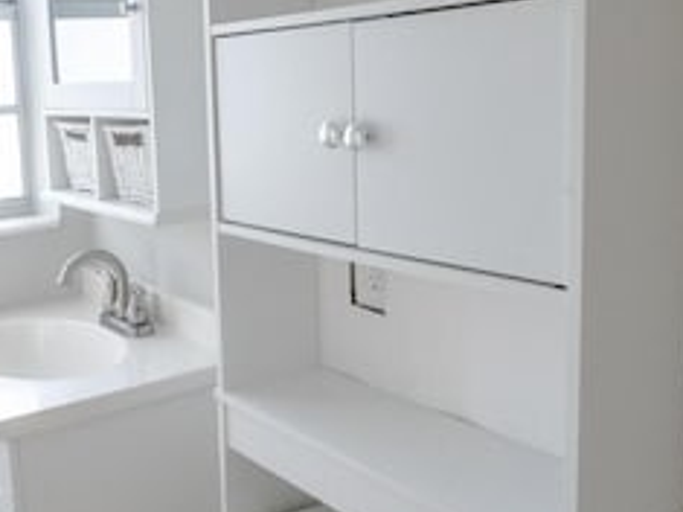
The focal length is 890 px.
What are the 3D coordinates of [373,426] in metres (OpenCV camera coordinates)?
(0.04, 0.24, 1.31)

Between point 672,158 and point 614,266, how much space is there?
133 mm

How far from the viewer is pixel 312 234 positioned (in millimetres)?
1220

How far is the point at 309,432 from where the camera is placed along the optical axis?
1284 mm

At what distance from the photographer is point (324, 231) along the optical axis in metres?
1.20

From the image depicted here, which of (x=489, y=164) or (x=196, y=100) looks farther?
(x=196, y=100)

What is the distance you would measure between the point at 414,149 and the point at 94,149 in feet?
3.11

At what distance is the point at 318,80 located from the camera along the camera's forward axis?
1175 millimetres

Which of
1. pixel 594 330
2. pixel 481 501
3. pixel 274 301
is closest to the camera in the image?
pixel 594 330

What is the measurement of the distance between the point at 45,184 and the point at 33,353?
17.5 inches

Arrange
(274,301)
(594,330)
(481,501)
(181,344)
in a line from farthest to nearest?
(181,344) → (274,301) → (481,501) → (594,330)

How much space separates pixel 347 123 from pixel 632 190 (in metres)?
0.34

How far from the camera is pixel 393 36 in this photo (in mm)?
1060

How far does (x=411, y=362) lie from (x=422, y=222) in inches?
15.1

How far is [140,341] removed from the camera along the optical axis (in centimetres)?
186

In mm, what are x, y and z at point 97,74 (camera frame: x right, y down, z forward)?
(-500, -374, 1760)

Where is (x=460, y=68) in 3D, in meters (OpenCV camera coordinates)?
(0.12, -0.20, 1.00)

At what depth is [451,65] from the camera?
101 centimetres

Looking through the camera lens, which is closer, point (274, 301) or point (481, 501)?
point (481, 501)

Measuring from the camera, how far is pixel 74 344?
1984 mm

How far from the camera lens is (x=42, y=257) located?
6.97 feet

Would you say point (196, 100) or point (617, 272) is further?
point (196, 100)

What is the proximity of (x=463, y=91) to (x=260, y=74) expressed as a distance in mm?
364
